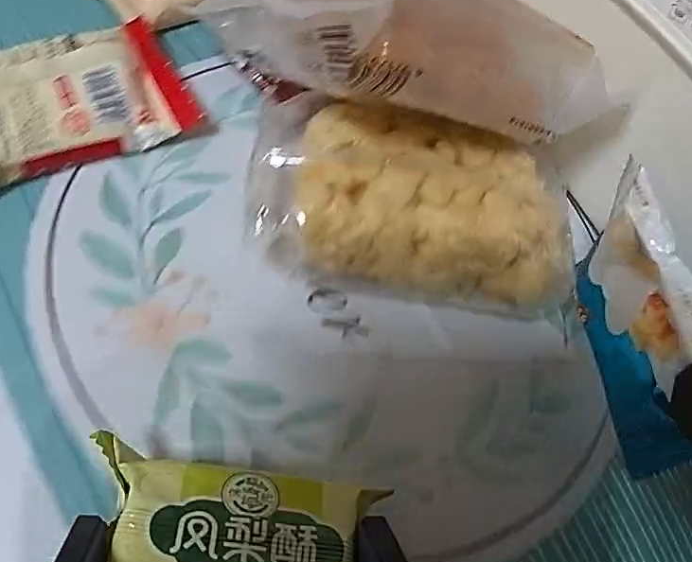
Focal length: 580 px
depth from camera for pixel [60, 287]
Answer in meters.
About 0.152 m.
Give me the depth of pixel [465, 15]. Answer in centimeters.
Roughly 14.0 cm from the viewpoint.
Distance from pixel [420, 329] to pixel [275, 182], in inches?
Just about 2.5 in.
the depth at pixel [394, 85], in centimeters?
Roughly 14.4 cm from the viewpoint.
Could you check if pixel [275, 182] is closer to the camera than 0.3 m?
yes
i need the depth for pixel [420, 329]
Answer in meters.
It's 0.173 m away.
